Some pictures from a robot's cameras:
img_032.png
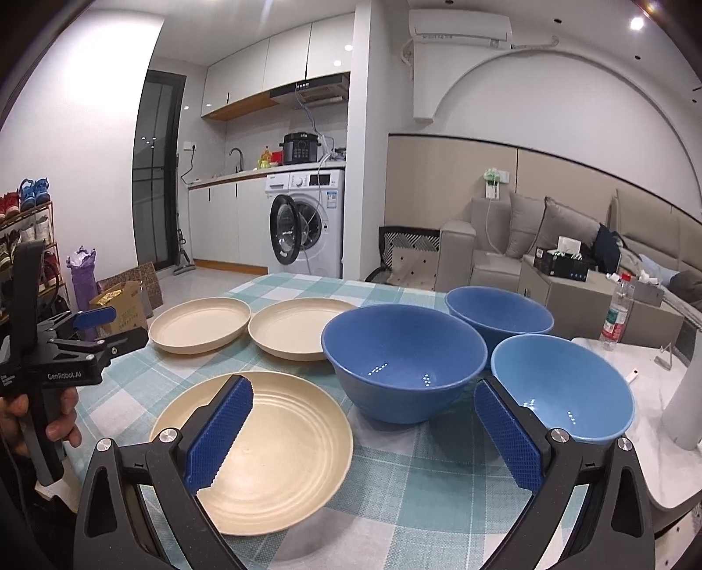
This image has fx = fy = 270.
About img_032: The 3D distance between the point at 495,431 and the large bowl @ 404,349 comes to 248 millimeters.
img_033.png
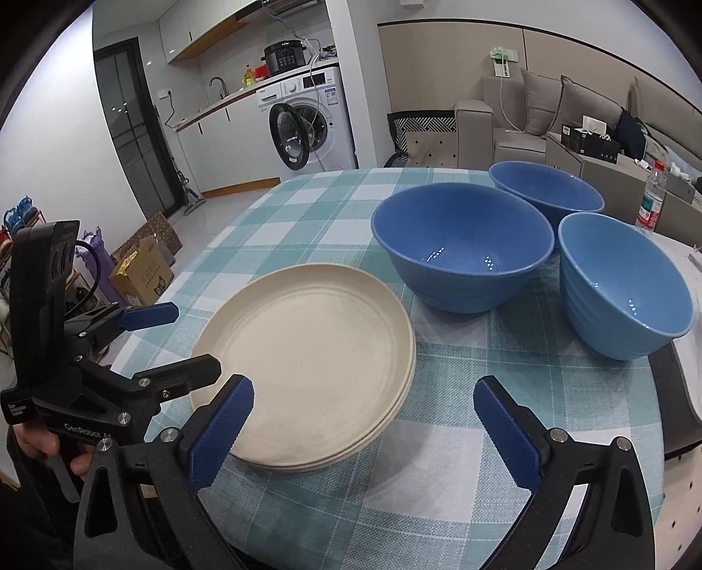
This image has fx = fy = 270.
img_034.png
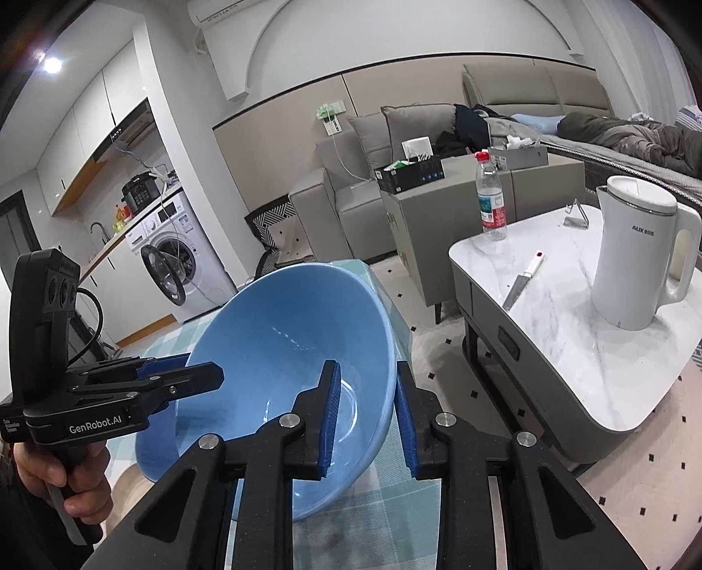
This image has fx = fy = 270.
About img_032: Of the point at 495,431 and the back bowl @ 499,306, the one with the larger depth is the back bowl @ 499,306.
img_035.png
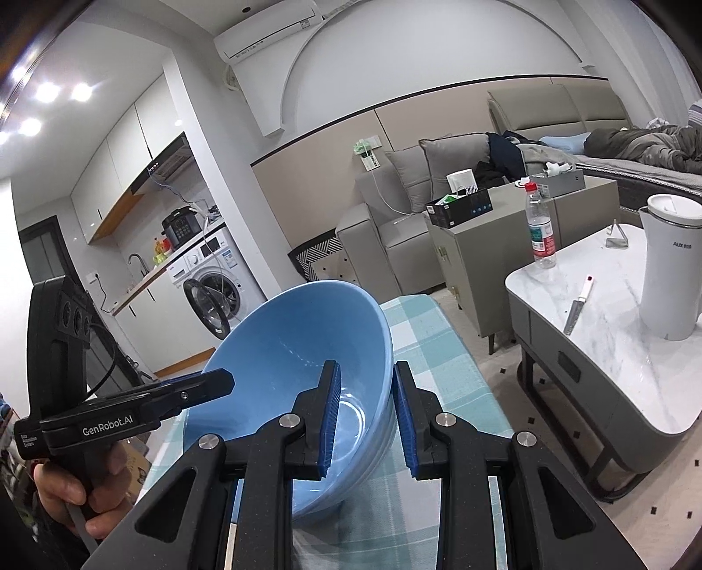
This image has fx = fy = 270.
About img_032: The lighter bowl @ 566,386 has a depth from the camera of 239 millimeters.
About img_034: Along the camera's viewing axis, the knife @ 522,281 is 468 millimeters out.
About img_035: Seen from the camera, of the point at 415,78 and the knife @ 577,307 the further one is the point at 415,78.
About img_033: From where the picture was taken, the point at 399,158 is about 1878 millimeters away.
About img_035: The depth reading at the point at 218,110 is 1399 millimeters.
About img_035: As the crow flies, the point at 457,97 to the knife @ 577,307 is 1958 millimeters.
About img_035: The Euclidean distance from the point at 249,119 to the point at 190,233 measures 1021 millimeters.
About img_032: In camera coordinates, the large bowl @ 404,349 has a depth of 333 millimeters.
